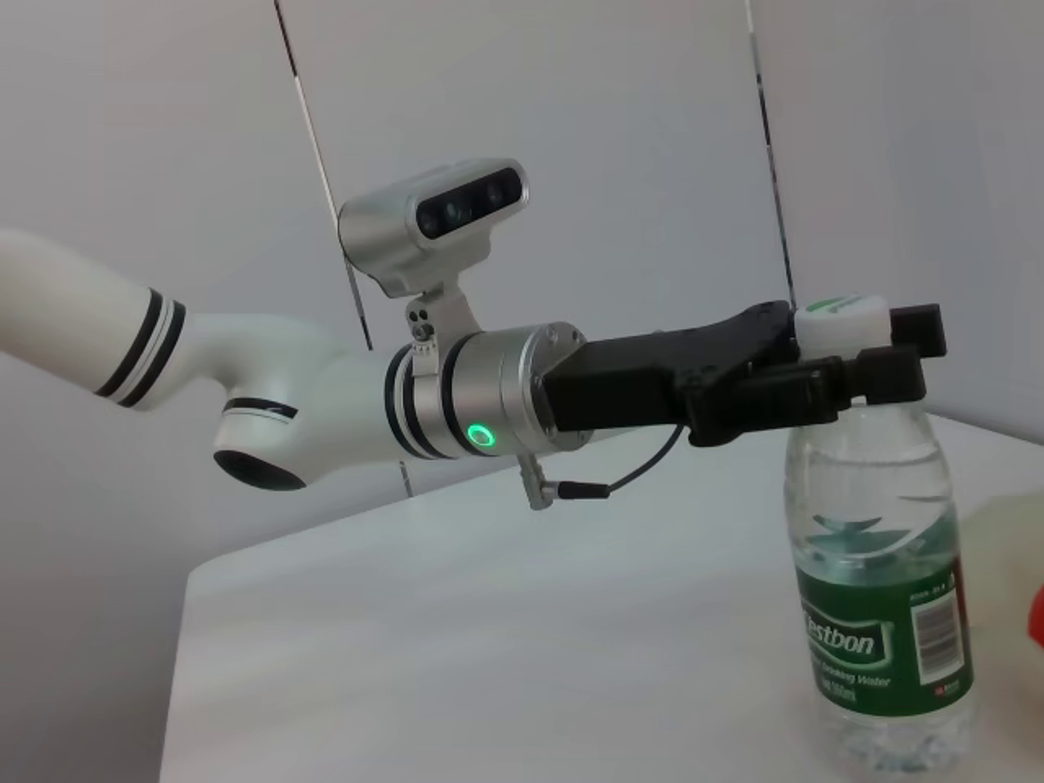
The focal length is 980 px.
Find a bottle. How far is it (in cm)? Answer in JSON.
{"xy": [871, 514], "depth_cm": 34.9}
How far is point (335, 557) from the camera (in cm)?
72.4
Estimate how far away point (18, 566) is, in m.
0.808
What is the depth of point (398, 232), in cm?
40.6
